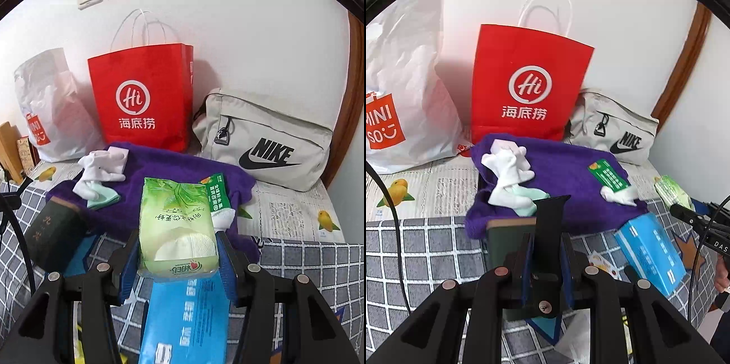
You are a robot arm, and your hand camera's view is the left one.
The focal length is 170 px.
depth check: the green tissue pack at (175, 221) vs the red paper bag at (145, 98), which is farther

the red paper bag

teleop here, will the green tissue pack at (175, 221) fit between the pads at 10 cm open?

yes

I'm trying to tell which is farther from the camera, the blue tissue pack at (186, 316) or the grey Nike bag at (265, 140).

the grey Nike bag

